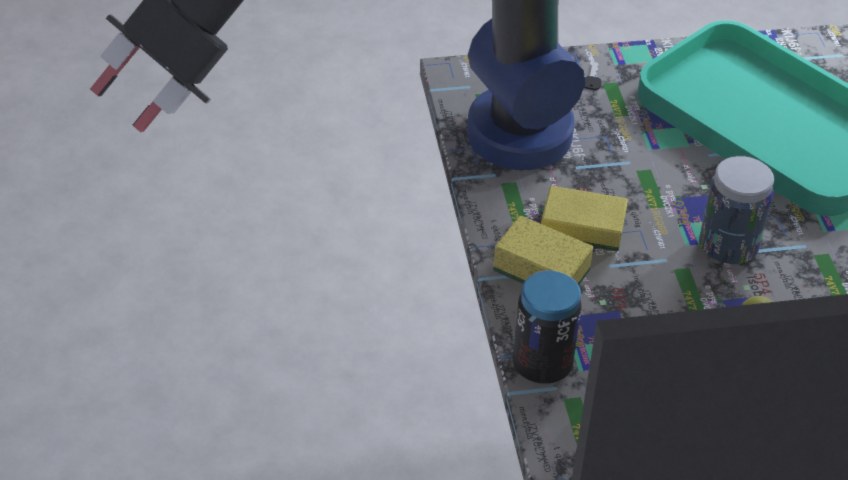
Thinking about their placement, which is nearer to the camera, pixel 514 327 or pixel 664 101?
pixel 514 327

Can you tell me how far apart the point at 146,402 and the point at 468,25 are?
1124 mm

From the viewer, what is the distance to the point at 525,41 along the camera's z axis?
1.787 metres

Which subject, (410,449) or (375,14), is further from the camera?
(375,14)

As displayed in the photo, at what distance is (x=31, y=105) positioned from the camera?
2.995 m

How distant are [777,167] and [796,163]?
0.195 feet

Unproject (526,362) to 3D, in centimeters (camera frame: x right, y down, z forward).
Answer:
(10.7, 12.8, 164.6)

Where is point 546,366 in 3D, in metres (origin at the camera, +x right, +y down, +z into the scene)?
(0.127, 0.131, 1.639)

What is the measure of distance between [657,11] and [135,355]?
1.348 metres

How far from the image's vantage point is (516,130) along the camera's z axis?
6.190ft

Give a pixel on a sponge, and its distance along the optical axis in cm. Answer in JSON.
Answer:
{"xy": [540, 252], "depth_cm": 174.8}

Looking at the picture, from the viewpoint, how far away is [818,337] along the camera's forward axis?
122.0 cm

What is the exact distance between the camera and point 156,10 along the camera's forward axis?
5.146 feet

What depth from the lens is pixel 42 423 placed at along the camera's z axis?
246.3 centimetres

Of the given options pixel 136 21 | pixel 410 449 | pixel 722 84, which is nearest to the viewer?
pixel 136 21

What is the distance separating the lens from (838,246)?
182.4cm

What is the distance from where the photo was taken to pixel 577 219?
1797mm

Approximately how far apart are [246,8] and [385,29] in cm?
29.1
